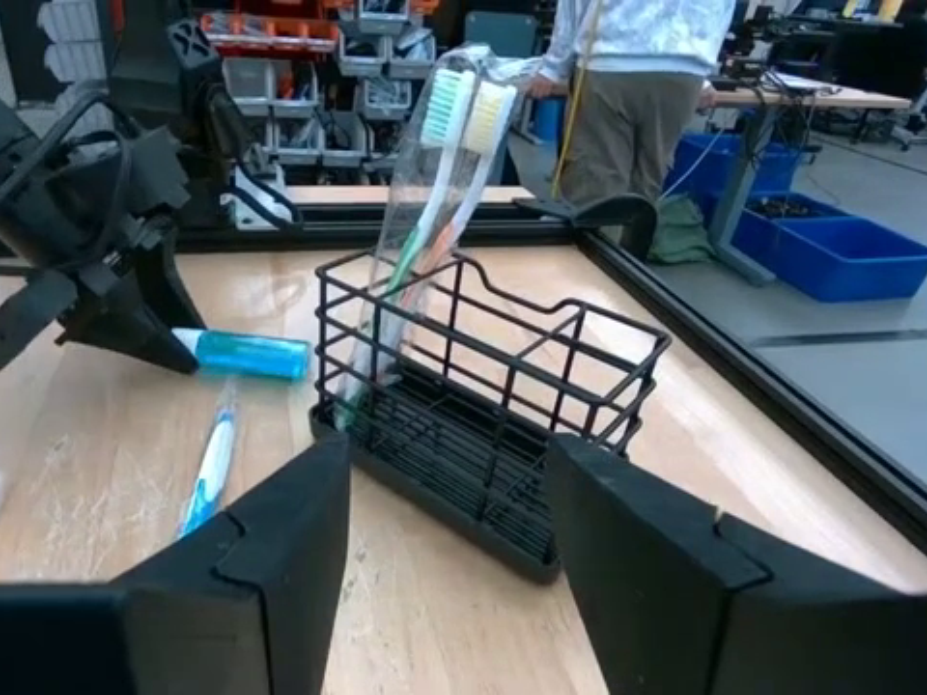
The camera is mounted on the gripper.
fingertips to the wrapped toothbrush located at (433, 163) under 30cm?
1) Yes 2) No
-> 1)
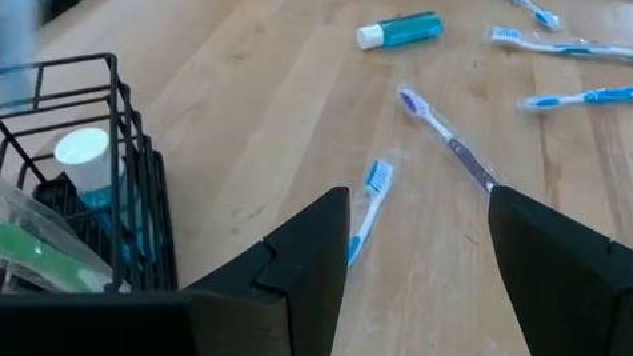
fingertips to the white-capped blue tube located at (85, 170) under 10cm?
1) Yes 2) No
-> 2)
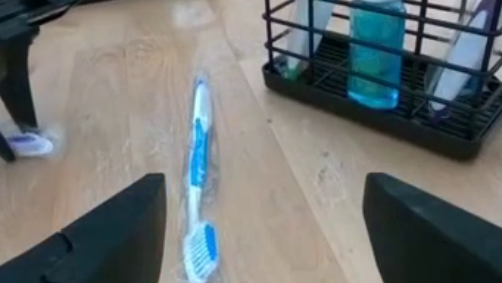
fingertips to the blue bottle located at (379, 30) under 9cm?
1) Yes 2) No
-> 2)
